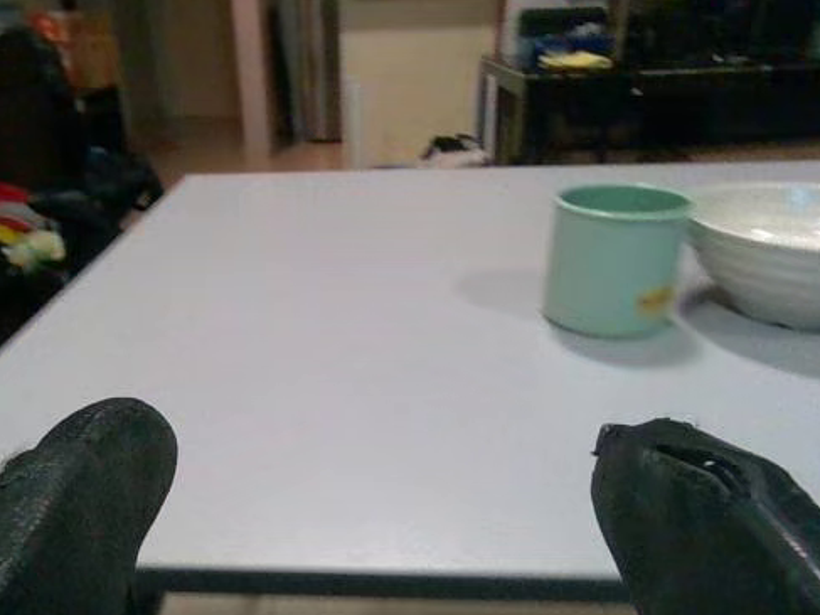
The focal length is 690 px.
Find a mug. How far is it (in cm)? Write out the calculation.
Position in the image: (615, 260)
Edge pixels: (549, 252), (678, 269)
Apparent size = sqrt((678 - 549)^2 + (269 - 252)^2) = 130 px
True size: about 7.5 cm
Distance from the camera = focal length * true size / apparent size = 690 * 7.5 / 130 = 39.8 cm
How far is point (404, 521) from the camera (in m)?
0.28
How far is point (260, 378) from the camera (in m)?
0.40
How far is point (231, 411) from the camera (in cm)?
36.3
